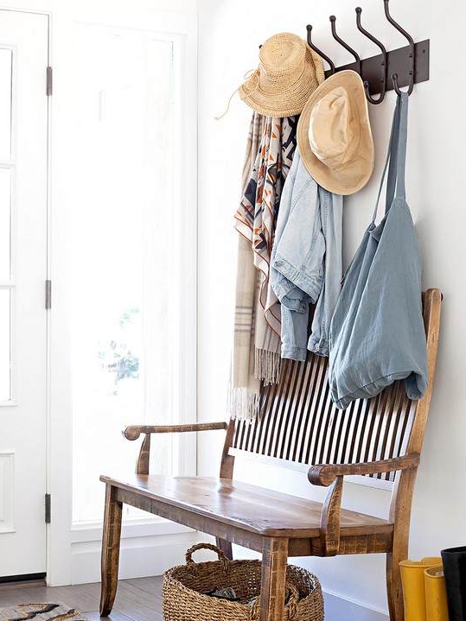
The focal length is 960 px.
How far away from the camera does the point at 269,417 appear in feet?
10.3

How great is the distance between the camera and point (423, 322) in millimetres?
2542

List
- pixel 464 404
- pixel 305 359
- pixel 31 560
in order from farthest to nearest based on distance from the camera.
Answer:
pixel 31 560, pixel 305 359, pixel 464 404

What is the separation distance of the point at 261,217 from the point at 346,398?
2.43 feet

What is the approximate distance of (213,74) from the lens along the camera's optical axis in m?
3.83

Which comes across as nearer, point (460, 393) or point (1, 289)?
point (460, 393)

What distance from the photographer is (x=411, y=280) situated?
2539mm

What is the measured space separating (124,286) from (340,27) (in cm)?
136

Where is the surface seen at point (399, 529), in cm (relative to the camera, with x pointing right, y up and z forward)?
(44, -58, 250)

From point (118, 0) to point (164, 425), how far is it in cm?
170

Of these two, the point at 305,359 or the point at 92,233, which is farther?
the point at 92,233

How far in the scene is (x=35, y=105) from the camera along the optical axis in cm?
368

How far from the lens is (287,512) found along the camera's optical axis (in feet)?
8.54

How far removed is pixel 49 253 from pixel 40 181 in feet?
0.91

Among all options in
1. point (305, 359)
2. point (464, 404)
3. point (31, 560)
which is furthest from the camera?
point (31, 560)

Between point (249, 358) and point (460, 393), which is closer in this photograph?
point (460, 393)

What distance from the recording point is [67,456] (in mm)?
3642

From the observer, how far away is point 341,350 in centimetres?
262

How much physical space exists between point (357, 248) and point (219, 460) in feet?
3.89

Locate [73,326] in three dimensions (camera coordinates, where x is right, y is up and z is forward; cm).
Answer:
(-63, -6, 376)

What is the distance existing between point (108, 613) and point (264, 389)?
35.4 inches

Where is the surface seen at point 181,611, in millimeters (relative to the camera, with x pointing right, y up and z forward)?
(-148, -875, 2762)

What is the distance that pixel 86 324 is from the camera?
3781mm
